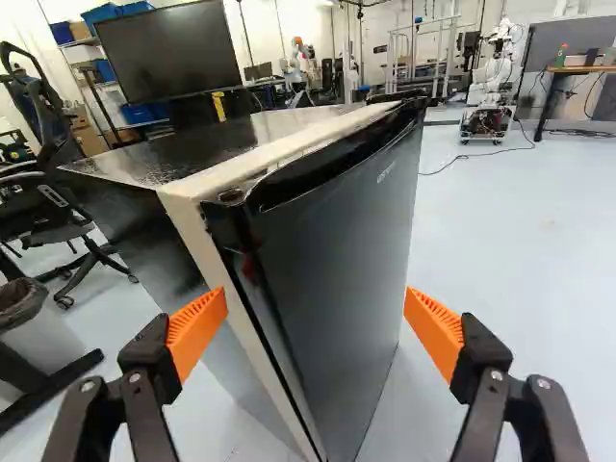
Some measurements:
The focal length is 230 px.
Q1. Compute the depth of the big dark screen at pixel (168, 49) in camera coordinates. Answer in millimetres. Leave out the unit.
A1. 2423

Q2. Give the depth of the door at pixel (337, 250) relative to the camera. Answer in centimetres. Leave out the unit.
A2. 23.6

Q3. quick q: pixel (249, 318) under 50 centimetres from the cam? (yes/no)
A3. yes

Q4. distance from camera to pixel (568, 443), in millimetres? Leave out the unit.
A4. 75

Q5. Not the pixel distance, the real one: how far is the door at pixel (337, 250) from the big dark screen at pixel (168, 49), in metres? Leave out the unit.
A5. 3.424

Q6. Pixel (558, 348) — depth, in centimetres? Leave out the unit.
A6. 78.4

